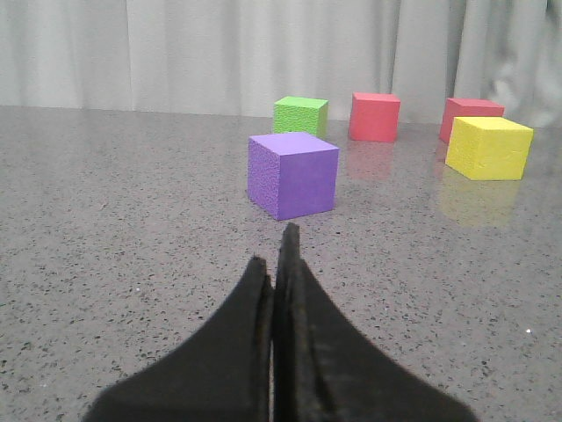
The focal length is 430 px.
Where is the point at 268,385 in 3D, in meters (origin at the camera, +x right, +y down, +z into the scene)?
(-0.003, 0.037, 0.083)

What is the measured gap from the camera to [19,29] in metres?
0.695

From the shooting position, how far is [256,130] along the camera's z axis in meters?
0.661

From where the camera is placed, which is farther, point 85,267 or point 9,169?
point 9,169

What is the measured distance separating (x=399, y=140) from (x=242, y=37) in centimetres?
30.3

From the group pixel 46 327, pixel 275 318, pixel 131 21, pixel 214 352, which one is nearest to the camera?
pixel 214 352

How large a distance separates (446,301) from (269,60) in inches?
21.49

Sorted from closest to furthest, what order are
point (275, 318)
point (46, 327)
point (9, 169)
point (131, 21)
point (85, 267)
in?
point (275, 318), point (46, 327), point (85, 267), point (9, 169), point (131, 21)

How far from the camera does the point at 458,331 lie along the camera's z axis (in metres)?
0.248

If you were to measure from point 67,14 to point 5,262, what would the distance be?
537mm

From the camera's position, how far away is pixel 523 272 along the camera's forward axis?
311 millimetres

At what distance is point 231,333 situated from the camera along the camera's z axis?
75 millimetres

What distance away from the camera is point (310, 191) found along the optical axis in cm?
37.4

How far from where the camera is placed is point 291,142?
1.246 feet

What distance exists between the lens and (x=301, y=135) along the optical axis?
0.404 metres

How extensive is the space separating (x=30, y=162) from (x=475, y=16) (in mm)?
673

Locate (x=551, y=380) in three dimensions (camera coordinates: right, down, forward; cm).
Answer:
(13.5, 9.4, 21.6)

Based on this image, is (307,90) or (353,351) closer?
(353,351)

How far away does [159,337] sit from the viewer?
23.1 centimetres

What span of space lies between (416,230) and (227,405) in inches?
13.19

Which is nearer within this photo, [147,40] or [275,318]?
[275,318]

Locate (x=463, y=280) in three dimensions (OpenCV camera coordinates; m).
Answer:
(0.124, 0.061, 0.297)

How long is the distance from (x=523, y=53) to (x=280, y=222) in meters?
0.599
